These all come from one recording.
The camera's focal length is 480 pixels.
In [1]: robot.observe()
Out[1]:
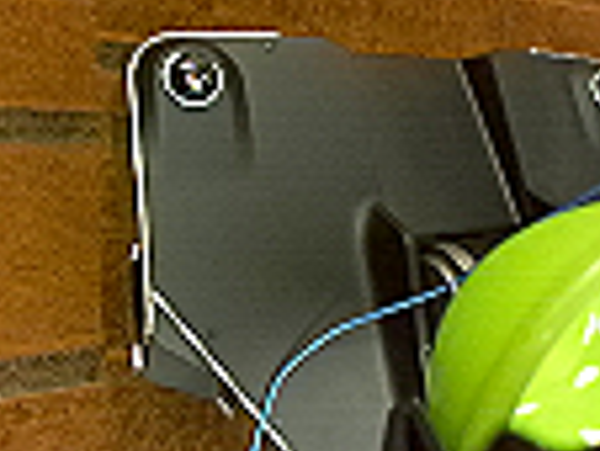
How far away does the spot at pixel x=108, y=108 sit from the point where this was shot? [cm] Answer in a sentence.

I'd say 72.4 centimeters.

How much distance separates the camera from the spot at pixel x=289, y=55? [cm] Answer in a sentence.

I'd say 49.8 centimeters.

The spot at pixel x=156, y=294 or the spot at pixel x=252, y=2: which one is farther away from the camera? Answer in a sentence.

The farther one is the spot at pixel x=252, y=2.

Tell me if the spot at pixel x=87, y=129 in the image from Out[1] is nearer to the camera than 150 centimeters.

Yes

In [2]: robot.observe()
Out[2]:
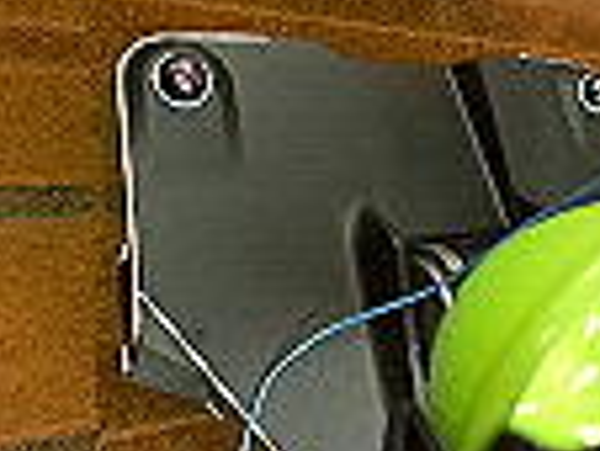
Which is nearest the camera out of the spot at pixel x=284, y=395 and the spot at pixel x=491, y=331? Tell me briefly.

The spot at pixel x=491, y=331, I think.

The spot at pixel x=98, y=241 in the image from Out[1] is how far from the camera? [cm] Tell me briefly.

70.3 centimeters, roughly.

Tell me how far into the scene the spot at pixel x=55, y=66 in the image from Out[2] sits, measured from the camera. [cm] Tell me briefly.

Looks like 58.7 centimeters.

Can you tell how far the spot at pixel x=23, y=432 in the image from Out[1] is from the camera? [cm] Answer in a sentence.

It's about 65.9 centimeters away.

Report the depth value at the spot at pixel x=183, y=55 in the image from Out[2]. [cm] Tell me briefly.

46.1 centimeters or so.

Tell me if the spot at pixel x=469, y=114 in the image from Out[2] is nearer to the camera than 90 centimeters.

Yes

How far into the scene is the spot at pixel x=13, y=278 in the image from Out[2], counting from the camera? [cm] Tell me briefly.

Looks like 62.1 centimeters.

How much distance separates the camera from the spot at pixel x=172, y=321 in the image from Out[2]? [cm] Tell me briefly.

Approximately 41.2 centimeters.

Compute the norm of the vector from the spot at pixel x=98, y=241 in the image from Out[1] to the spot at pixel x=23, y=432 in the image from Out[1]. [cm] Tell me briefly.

Around 25.7 centimeters.

